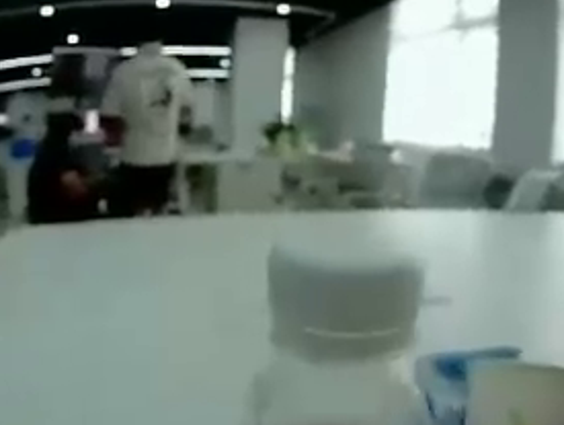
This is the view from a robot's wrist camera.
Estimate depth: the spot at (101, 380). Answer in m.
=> Roughly 0.3 meters.
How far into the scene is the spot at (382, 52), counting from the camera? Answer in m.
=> Approximately 4.7 meters.
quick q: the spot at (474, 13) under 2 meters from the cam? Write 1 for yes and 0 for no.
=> 0
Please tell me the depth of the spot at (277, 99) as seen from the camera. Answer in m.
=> The depth is 5.8 meters.
